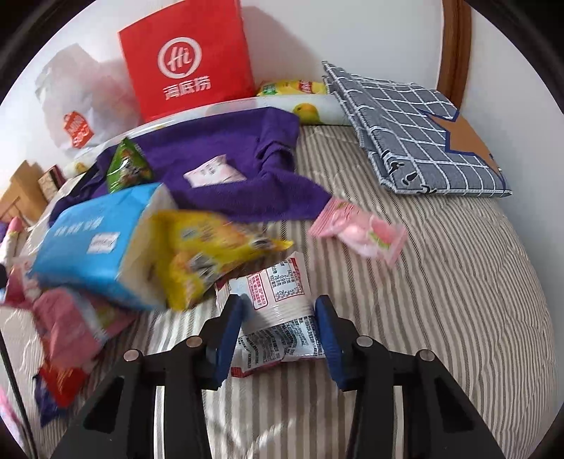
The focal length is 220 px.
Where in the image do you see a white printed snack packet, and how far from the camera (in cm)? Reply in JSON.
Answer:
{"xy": [279, 318], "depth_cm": 10.3}

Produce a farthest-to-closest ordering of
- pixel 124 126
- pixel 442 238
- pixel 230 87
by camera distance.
pixel 124 126 → pixel 230 87 → pixel 442 238

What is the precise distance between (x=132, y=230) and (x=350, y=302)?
0.149 meters

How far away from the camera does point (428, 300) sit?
13.0cm

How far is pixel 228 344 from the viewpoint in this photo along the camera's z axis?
0.261ft

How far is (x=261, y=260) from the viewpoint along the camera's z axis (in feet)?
0.527

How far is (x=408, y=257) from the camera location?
0.154m

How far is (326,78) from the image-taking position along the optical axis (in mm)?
351

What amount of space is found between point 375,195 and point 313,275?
116 millimetres

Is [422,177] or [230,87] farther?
[230,87]

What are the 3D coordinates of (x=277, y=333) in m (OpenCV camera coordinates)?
(0.000, 0.044, 0.102)

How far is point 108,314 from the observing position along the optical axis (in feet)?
0.386

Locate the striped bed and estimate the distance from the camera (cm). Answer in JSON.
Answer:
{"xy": [440, 282], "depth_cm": 13.6}

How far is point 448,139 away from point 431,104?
4.50 inches

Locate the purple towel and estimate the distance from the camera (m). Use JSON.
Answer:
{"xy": [258, 191], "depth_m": 0.165}

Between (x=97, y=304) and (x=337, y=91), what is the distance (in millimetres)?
416

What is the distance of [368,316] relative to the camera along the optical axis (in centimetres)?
13.0

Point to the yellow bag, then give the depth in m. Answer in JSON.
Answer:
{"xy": [212, 247], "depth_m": 0.120}

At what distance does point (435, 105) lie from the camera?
263 millimetres

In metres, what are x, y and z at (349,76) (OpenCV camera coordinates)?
(0.114, -0.274, 0.259)

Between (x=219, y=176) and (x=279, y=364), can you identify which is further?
(x=219, y=176)
